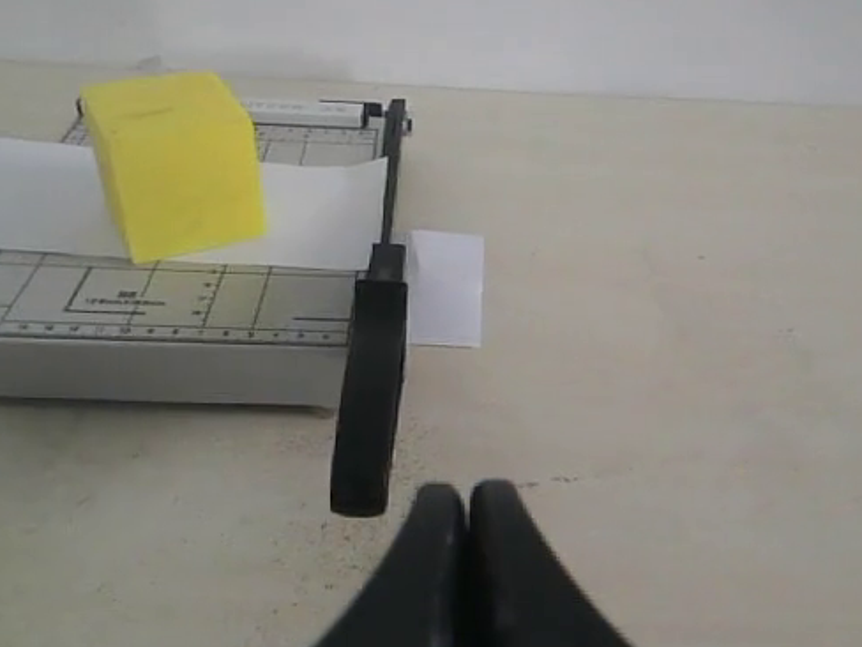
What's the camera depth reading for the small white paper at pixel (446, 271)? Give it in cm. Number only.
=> 47.0
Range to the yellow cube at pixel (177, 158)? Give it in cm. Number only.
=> 37.7
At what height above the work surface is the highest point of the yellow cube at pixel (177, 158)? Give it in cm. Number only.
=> 9.8
